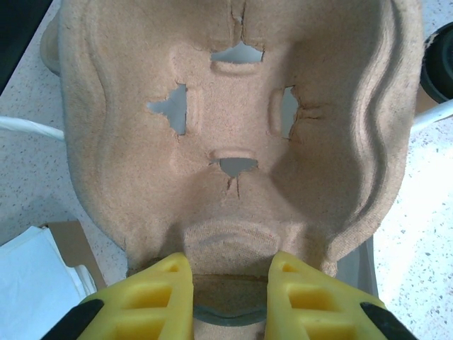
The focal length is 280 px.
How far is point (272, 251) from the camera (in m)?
0.087
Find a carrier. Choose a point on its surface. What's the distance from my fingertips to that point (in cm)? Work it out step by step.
Where the fingertips would meet: at (230, 270), depth ≈ 9.3 cm
Carrier: at (233, 106), depth ≈ 10.9 cm
Ahead = object depth - fingertip depth = 10.9 - 9.3 = 1.6 cm
Right of the fingertips ≈ 0.2 cm
Down from the fingertips ≈ -5.9 cm
Straight-line distance = √(ahead² + right² + down²) = √(1.6² + 0.2² + (-5.9)²) = 6.1 cm
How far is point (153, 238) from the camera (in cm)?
9.3
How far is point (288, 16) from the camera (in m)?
0.088
